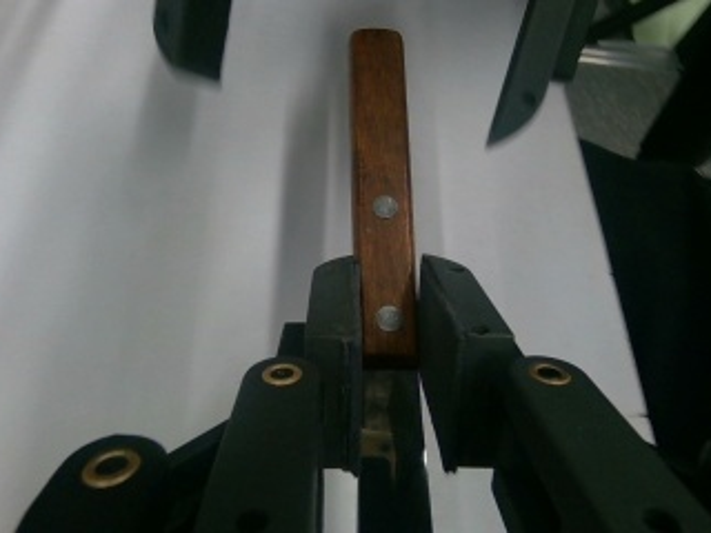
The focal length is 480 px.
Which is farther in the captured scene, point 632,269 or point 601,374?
point 632,269

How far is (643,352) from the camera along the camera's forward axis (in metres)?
0.23

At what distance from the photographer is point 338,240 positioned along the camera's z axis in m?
0.18

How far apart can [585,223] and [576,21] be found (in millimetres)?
103

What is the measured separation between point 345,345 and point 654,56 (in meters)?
1.33

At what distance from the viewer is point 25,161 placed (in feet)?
0.58

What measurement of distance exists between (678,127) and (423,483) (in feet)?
1.39

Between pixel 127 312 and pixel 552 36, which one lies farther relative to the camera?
pixel 127 312

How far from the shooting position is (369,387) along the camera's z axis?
0.09 meters

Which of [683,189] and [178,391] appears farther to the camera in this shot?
[683,189]

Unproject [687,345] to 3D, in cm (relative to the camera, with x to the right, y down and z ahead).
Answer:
(15.6, 3.7, 22.8)

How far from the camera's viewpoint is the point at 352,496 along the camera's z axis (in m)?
0.14

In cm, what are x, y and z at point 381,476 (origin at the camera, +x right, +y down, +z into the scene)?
(0.4, 3.7, 8.5)

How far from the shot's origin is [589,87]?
3.423 feet

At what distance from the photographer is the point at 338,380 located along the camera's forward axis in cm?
7.6

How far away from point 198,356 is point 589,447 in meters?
0.12

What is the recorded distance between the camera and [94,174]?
0.18 metres

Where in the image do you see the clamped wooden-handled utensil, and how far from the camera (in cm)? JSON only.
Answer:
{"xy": [383, 189], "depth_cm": 10.9}
